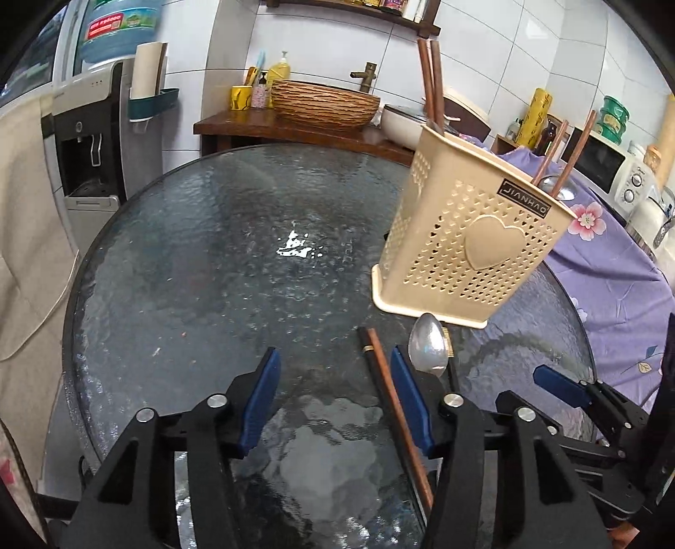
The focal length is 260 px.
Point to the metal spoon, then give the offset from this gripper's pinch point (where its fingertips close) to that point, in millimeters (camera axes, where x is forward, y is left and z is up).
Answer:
(428, 344), offset (61, -72, -13)

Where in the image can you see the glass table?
(203,262)

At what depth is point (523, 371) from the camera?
0.216m

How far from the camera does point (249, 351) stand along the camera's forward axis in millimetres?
176

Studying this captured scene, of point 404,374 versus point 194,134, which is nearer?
point 404,374

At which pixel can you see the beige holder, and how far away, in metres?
(472, 250), 0.175 metres

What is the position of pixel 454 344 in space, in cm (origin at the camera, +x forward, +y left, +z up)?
(22.2, -11.1, -5.7)

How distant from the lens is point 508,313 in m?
0.278

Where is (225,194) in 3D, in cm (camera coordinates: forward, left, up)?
(31.9, 15.4, 12.3)

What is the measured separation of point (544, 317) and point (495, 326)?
0.448 ft

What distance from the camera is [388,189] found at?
44.8 cm

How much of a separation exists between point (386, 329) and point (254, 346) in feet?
0.365

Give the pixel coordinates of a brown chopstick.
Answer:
[394, 400]

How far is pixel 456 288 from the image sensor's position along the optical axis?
0.680ft

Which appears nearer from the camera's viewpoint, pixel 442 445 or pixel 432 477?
pixel 442 445

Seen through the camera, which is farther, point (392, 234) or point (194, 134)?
point (194, 134)

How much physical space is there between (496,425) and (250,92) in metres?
1.144

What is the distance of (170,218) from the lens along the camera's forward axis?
0.854ft

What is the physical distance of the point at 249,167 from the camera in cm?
39.7

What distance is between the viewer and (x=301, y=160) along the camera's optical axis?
0.465m

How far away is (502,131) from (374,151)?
2.986 ft
